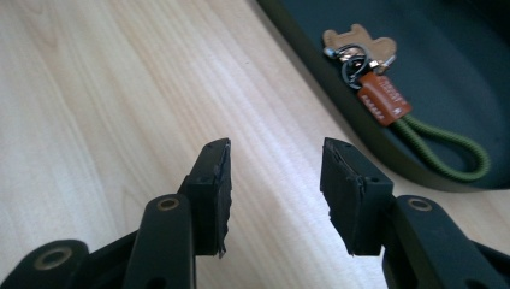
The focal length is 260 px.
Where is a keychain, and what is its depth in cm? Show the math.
Location: (375, 82)
Edge pixels: (346, 34), (468, 181)
Size in the image = √((468 − 346)² + (181 − 34)²) = 191 px
Physical size ≈ 13.9 cm
Depth = focal length × physical size ÷ size in the image = 260 × 13.9 ÷ 191 = 18.9 cm
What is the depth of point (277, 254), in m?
0.170
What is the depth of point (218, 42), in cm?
21.5
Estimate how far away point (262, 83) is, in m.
0.204
